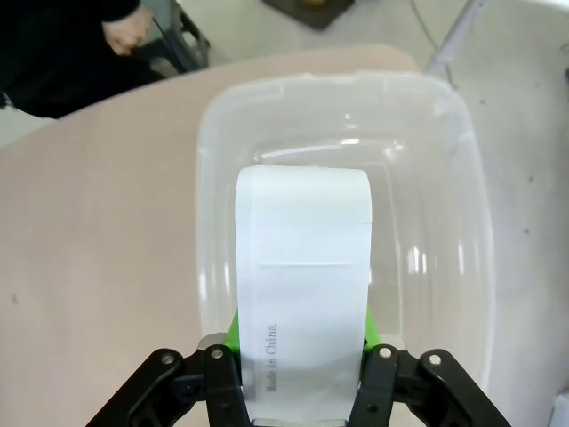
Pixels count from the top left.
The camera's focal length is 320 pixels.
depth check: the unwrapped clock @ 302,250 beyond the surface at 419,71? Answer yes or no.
no
